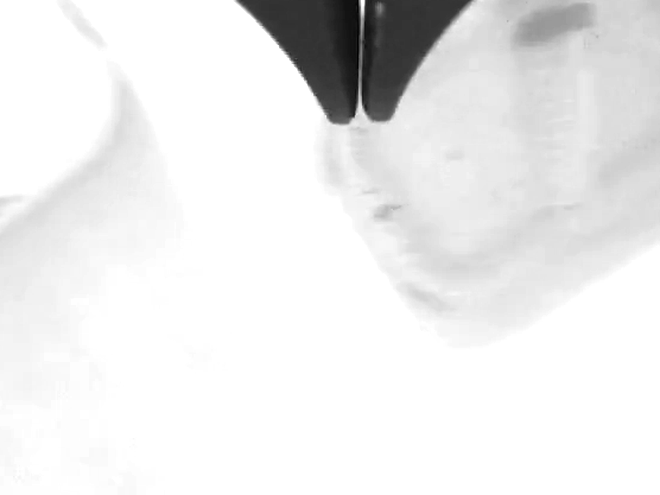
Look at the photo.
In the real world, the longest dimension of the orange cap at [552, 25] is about 45 millimeters.
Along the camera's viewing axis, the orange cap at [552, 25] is 326 millimeters out.
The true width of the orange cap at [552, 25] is 15 millimeters.
